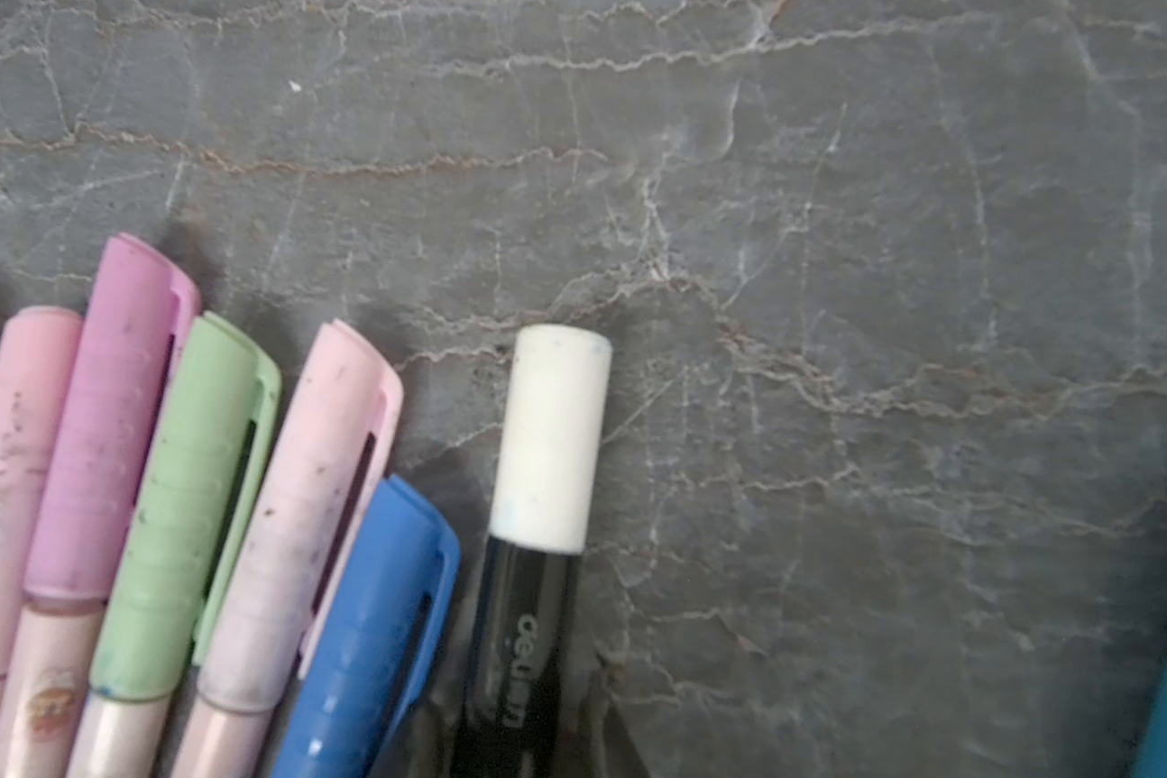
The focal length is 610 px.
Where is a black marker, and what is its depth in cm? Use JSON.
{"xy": [556, 391], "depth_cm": 9.2}
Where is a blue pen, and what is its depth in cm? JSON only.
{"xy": [400, 575], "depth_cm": 9.3}
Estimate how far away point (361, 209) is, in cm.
11.4
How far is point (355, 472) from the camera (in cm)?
10.5
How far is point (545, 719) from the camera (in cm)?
8.8
